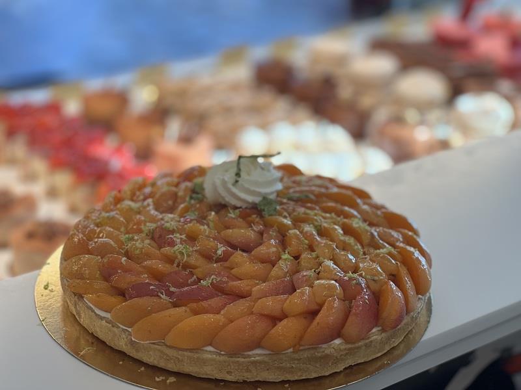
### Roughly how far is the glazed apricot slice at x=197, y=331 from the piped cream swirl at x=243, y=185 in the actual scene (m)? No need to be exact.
It comes to 0.14 m.

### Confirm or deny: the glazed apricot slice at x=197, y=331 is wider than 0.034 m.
nope

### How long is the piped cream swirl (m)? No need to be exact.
It measures roughly 0.06 m.

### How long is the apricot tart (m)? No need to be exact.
Roughly 0.25 m.

